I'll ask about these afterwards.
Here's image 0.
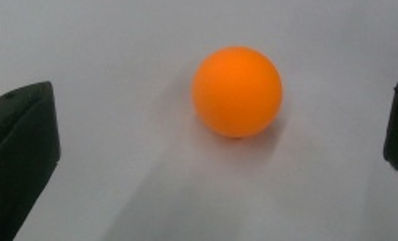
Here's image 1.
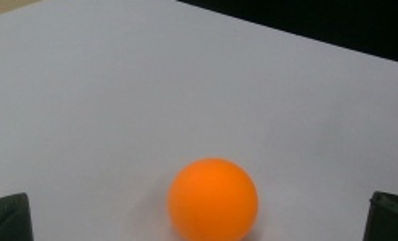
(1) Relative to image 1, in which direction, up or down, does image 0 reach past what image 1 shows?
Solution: down
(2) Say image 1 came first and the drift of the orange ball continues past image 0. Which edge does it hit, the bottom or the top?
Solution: the top
